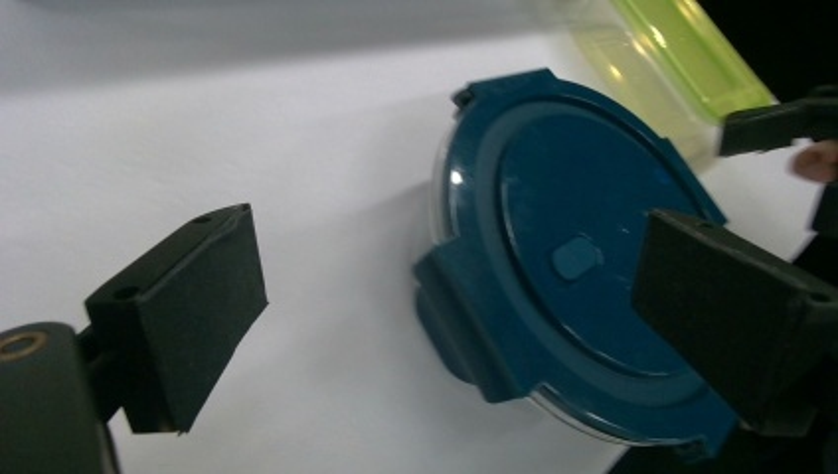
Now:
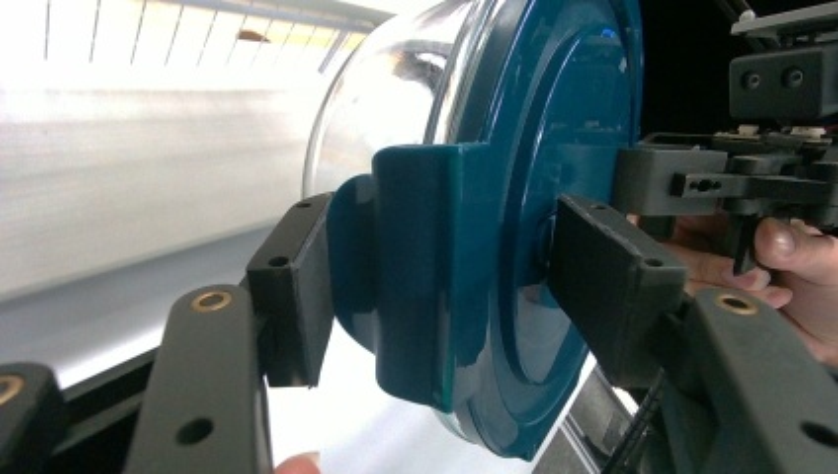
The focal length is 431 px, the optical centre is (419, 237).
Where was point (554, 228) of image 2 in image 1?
moved
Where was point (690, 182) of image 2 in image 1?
moved
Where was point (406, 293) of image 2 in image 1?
moved
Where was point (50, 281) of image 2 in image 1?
out of view
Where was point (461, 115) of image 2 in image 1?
moved
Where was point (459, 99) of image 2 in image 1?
moved
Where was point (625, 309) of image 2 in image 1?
on the gripper
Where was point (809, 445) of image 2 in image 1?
on the gripper
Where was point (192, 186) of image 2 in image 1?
out of view
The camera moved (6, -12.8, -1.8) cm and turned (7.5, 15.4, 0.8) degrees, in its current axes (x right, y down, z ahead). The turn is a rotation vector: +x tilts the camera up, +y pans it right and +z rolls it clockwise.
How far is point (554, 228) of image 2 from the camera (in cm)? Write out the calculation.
Same point in image 1: it moved, so can't triangulate
Depth by eye ≈ 12.7 cm
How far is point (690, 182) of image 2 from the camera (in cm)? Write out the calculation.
Same point in image 1: it moved, so can't triangulate
Depth by eye ≈ 14.2 cm
